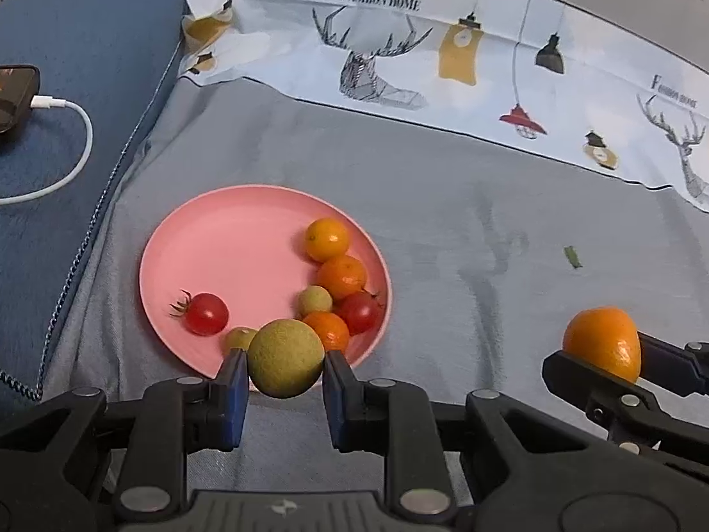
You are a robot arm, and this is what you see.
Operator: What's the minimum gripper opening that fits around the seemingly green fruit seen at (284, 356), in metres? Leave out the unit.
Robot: 0.023
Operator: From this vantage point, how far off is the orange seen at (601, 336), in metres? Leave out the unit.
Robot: 0.157
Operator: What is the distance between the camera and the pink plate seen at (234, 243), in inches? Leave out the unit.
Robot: 15.9
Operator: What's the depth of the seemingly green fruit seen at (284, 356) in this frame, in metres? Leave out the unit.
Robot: 0.139
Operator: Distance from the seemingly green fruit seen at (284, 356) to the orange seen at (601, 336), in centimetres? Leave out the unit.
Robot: 12.6
